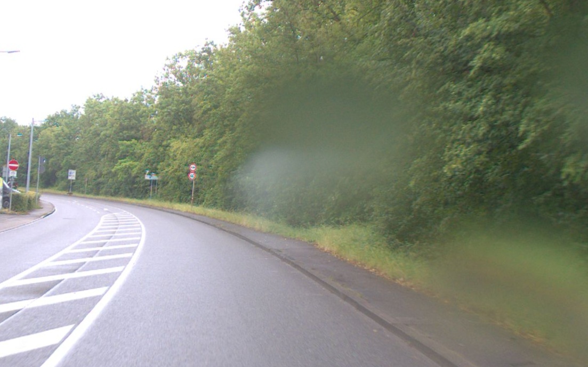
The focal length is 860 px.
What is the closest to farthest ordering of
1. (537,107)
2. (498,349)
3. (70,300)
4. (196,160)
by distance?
(498,349) < (70,300) < (537,107) < (196,160)

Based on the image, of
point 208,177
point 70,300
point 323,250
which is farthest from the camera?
point 208,177

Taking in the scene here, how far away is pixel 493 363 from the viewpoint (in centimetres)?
777

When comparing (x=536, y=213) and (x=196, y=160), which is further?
(x=196, y=160)

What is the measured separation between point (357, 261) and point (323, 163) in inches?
429

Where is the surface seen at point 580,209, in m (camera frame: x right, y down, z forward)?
(4.66, 0.40, 14.37)

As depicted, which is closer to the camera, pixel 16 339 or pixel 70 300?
pixel 16 339

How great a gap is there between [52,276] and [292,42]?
35153 millimetres

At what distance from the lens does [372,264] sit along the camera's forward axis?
1830 centimetres

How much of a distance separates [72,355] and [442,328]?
4232 mm

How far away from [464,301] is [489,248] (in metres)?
6.88

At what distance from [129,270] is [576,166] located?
29.3 ft

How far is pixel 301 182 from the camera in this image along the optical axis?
120ft

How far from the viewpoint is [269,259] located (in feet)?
70.6

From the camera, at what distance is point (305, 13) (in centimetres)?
4395

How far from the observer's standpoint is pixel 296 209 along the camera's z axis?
3779 centimetres

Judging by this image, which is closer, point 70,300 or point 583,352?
point 583,352

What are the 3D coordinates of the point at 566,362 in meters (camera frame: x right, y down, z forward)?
(2.49, 1.56, 8.02)

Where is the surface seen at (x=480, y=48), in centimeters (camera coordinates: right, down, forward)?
(337, -233, 1590)

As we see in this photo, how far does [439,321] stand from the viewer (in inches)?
406

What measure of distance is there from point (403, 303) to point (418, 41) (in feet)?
21.3

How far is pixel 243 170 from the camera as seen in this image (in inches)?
2081

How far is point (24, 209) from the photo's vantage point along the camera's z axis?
167 ft
